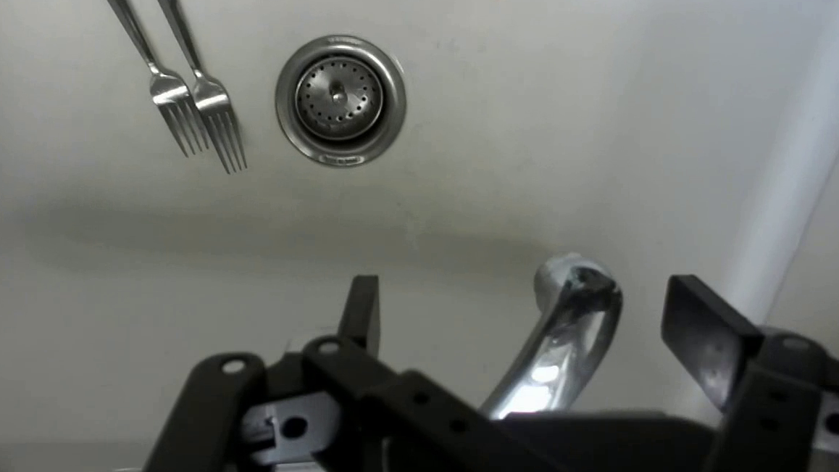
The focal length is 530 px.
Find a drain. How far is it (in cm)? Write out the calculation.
Location: (340, 95)
Edge pixels: (340, 36), (340, 166)
Size in pixels = 166 − 36 = 130 px
Physical size ≈ 11.5 cm
Distance = focal length × physical size / size in pixels = 530 × 11.5 / 130 = 46.9 cm
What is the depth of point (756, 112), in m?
0.535
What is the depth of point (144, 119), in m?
0.434
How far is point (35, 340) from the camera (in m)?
0.382
